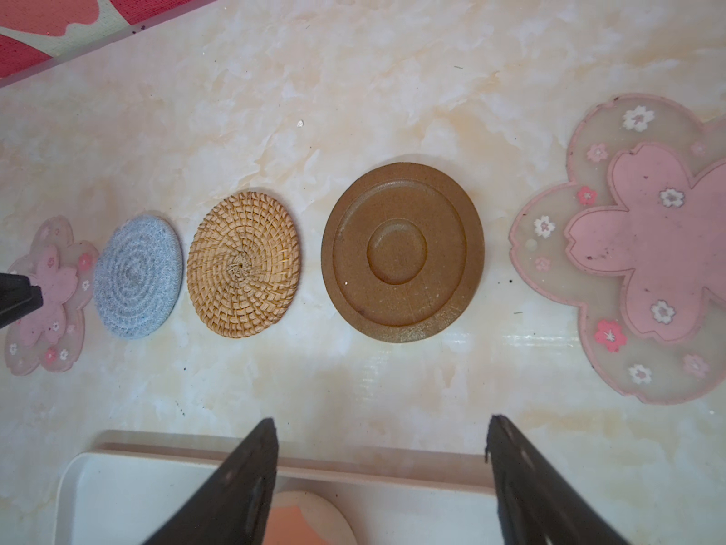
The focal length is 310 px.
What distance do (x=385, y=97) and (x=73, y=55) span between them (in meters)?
0.415

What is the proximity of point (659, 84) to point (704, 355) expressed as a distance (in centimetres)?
14.0

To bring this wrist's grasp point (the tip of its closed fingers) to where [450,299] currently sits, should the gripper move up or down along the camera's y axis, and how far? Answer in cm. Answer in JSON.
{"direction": "up", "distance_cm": 3.4}

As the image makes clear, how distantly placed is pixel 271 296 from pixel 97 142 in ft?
0.928

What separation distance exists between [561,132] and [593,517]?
18.7 cm

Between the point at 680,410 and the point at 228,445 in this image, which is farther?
the point at 228,445

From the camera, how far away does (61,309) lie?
1.057 feet

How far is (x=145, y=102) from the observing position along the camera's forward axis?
320 mm

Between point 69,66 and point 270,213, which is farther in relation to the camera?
point 69,66

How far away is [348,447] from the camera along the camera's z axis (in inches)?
7.95

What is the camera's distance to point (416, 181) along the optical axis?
195mm

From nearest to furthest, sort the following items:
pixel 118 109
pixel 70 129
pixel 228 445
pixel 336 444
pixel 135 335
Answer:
1. pixel 336 444
2. pixel 228 445
3. pixel 135 335
4. pixel 118 109
5. pixel 70 129

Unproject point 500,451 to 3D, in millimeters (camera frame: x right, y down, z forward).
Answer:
(40, 48, 88)

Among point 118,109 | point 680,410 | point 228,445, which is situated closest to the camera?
point 680,410

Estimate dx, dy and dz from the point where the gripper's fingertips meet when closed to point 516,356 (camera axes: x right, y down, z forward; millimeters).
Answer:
(83, -4, 77)

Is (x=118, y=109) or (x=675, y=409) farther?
(x=118, y=109)

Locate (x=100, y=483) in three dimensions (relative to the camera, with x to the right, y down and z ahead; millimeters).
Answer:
(-218, 163, 270)

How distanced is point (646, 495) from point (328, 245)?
0.703 feet

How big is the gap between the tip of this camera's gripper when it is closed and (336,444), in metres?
0.125

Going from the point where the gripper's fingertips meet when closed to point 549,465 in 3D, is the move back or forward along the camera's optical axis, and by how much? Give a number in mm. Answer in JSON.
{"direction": "back", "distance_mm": 20}

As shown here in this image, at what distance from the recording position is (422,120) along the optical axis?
0.211m

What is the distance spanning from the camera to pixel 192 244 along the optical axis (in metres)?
0.264

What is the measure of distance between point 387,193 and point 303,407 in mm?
149

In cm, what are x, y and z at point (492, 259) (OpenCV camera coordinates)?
(8.0, -0.8, 18.3)

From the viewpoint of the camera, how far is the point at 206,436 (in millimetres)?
243

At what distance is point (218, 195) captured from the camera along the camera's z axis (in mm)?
270

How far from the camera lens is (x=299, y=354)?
0.223 m
